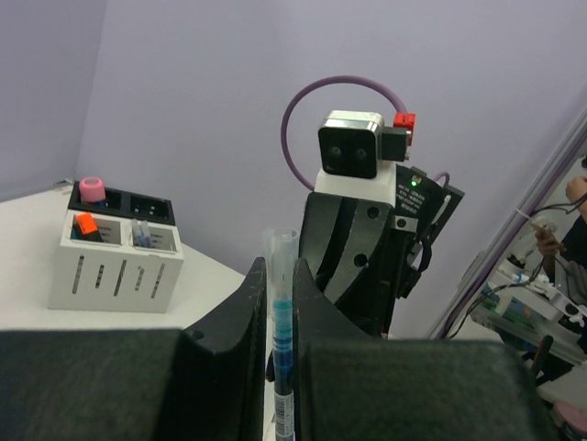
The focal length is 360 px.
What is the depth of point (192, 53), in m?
0.818
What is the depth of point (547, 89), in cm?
68.1
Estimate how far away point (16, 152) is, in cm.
78.6
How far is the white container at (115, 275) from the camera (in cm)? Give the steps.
Physical span ~ 16.3 cm
Opposite edges: (111, 311), (125, 219)
Apparent span = sqrt((125 - 111)**2 + (311 - 219)**2) = 93 px
Distance from the camera = focal length * physical span / apparent span = 360 * 16.3 / 93 = 63.1 cm
